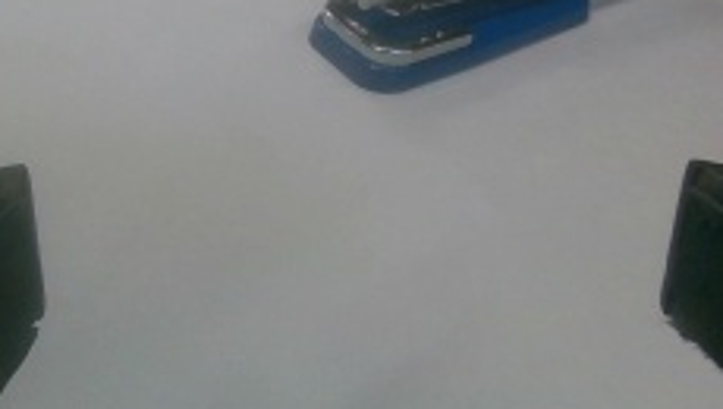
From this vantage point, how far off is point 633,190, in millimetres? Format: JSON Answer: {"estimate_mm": 246}
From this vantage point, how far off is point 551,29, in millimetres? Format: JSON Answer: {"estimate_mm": 318}
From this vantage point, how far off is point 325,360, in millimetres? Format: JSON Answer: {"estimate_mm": 181}
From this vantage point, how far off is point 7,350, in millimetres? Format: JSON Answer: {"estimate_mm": 78}
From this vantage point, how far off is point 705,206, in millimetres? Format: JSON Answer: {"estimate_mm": 89}
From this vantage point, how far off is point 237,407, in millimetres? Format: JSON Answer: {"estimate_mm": 168}
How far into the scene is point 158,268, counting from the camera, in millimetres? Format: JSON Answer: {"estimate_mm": 195}
